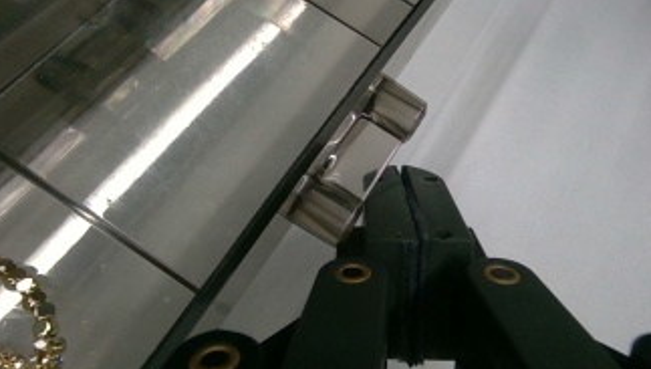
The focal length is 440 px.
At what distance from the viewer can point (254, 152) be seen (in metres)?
0.135

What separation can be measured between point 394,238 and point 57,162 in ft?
0.347

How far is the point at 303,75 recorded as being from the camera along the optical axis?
0.145 m

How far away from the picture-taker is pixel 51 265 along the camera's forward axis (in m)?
0.121

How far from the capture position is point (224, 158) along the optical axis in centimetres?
13.4

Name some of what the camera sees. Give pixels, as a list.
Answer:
- shiny metal handle (357, 162)

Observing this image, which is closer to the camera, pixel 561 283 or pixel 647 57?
pixel 561 283

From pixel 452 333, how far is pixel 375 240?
0.020 metres

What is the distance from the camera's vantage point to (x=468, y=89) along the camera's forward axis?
0.146 m

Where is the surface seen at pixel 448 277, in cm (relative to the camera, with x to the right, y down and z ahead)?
(2.1, 1.6, 7.3)

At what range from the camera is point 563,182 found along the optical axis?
5.28 inches

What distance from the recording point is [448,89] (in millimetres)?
145

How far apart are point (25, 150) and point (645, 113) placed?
19.9 centimetres

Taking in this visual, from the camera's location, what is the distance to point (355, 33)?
15.2 cm

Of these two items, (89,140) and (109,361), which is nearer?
(109,361)

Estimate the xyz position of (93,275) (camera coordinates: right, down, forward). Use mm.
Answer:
(-61, 24, 120)

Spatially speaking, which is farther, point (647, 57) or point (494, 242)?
point (647, 57)

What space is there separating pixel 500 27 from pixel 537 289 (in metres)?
0.124
